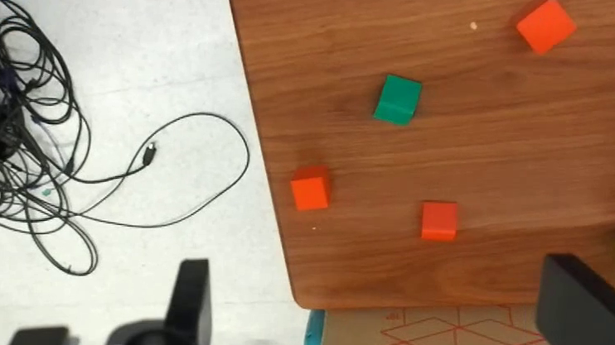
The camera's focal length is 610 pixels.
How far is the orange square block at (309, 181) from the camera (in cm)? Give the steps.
True span ~ 3.9 cm
Opposite edges: (308, 167), (313, 209)
Apparent span = sqrt((313 - 308)**2 + (209 - 167)**2) = 42 px
Distance = focal length * true span / apparent span = 610 * 3.9 / 42 = 56.6 cm
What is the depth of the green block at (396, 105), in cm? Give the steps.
True span ~ 3.8 cm
Opposite edges: (391, 122), (405, 78)
Apparent span = sqrt((405 - 391)**2 + (122 - 78)**2) = 46 px
Distance = focal length * true span / apparent span = 610 * 3.8 / 46 = 50.4 cm
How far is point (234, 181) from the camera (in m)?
1.48
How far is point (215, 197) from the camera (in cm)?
150.7
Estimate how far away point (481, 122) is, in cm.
50.5
